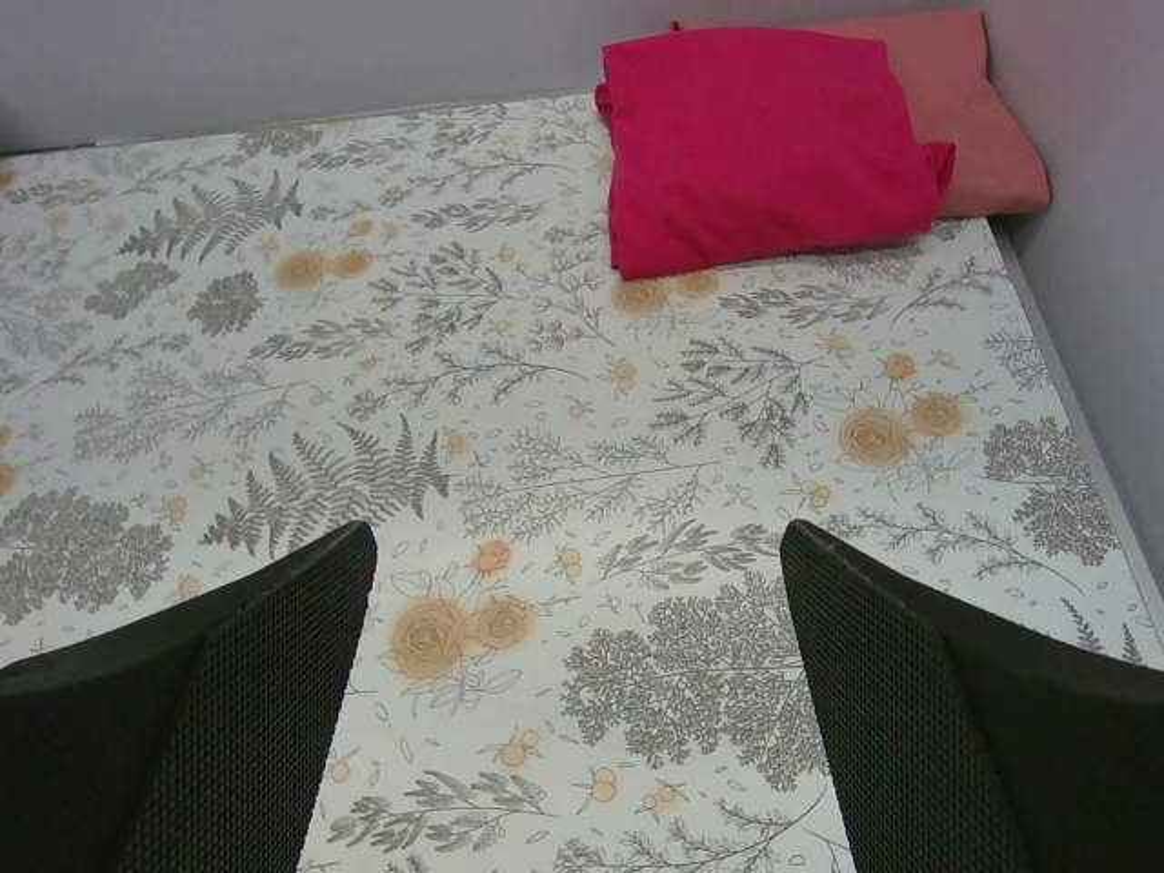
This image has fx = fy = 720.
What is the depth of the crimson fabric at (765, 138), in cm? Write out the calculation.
Actual size: about 19.8 cm
Endpoints: (615, 162), (908, 117)
Size in pixels = sqrt((908 - 615)^2 + (162 - 117)^2) = 296 px
Depth = focal length * actual size / size in pixels = 720 * 19.8 / 296 = 48.2 cm
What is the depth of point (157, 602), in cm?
41.7
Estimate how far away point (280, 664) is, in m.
0.103
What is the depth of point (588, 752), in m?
0.351
